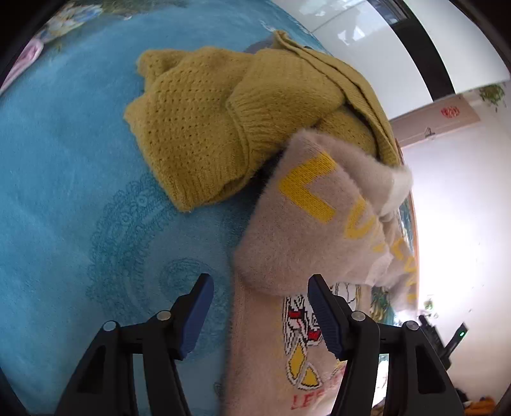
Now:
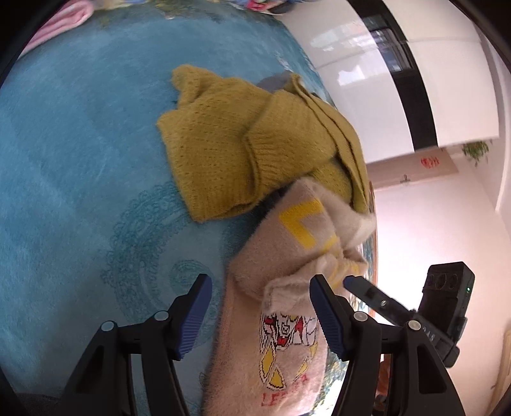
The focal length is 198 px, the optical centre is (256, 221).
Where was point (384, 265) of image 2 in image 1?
[423, 227]
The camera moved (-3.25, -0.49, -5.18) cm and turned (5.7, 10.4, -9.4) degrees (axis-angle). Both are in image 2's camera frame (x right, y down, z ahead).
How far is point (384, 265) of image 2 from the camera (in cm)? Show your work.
Same point in image 1: (423, 227)
Lens distortion: too large to triangulate
Depth ≈ 149.2 cm
